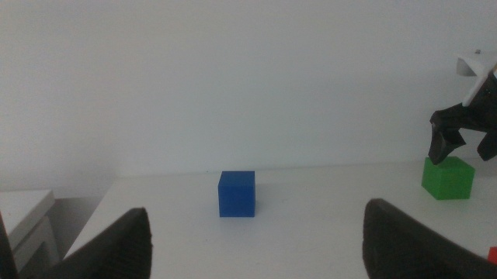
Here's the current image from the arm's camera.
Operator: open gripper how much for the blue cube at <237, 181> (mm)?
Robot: 52 millimeters
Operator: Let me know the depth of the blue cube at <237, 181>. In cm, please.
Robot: 50.8 centimeters
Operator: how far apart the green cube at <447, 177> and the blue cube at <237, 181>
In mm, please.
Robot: 313 millimeters
